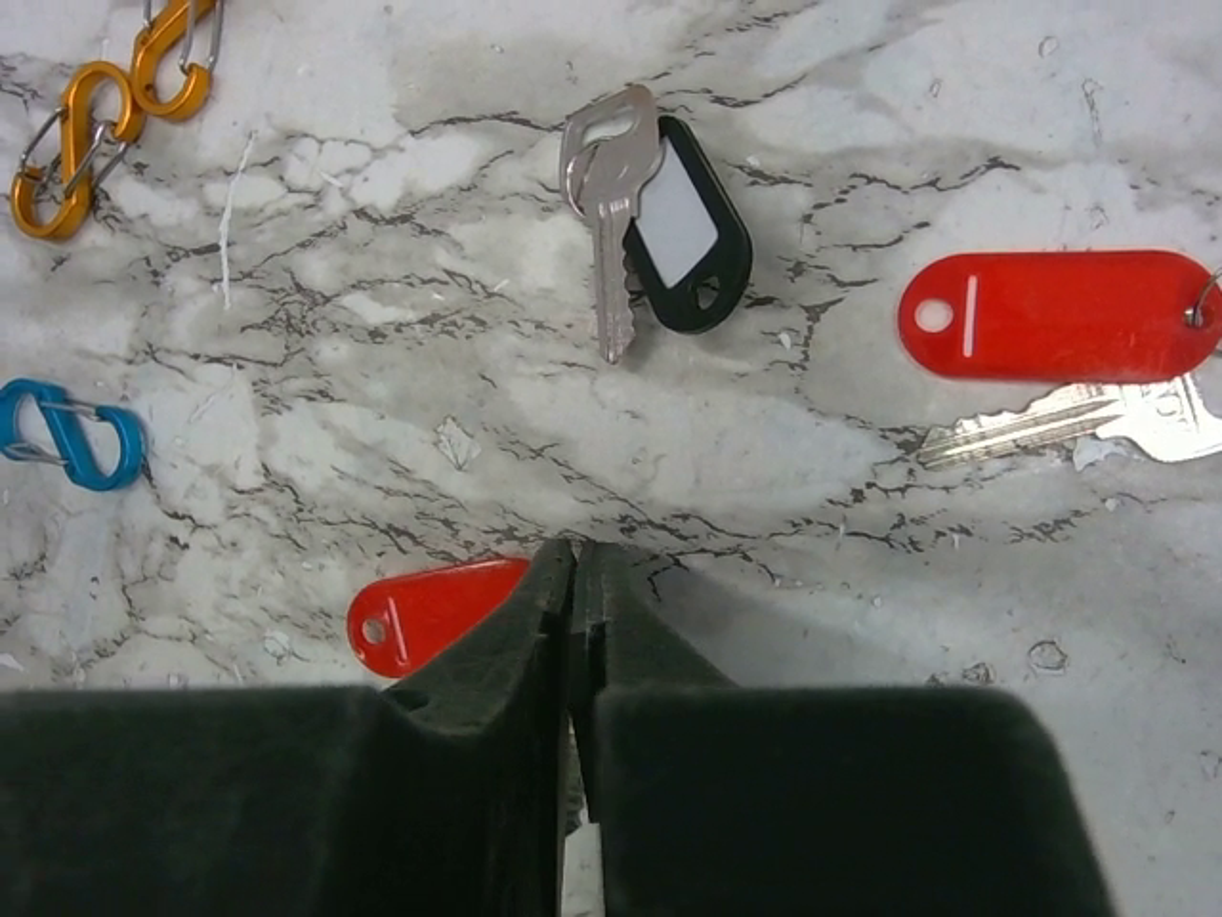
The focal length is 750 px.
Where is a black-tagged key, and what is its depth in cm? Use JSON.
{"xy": [690, 243], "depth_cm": 13.2}
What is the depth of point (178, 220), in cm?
18.8
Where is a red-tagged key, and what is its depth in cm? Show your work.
Location: (1041, 316)
Endpoints: (1059, 253), (1059, 381)
Size in pixels = 381 - 253 = 128 px
True size ≈ 2.2 cm
Distance from the camera = focal length * true size / size in pixels = 750 * 2.2 / 128 = 12.9 cm
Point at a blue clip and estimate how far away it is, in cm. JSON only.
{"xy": [62, 411], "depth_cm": 19.5}
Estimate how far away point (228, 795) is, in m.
0.03
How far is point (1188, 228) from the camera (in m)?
0.12
